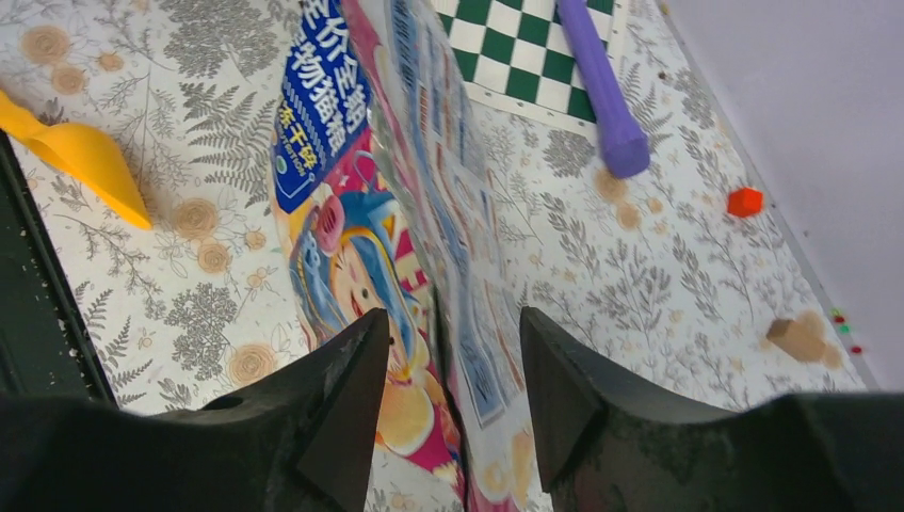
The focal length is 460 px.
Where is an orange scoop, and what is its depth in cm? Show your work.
Pixel: (70, 144)
Endpoints: (65, 172), (96, 129)
Span in pixels = √((96 − 65)² + (172 − 129)²) = 53 px
Physical span ≈ 4.3 cm
Distance = focal length × physical span ÷ span in pixels = 460 × 4.3 ÷ 53 = 37.3 cm
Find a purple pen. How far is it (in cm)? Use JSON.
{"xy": [623, 138], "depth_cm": 48.1}
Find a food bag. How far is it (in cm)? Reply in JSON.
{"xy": [381, 192], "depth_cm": 21.5}
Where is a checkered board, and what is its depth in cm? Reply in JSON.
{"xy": [506, 34], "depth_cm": 52.3}
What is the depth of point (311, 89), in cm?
25.5
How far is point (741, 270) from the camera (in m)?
0.53
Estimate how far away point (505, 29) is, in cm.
52.4
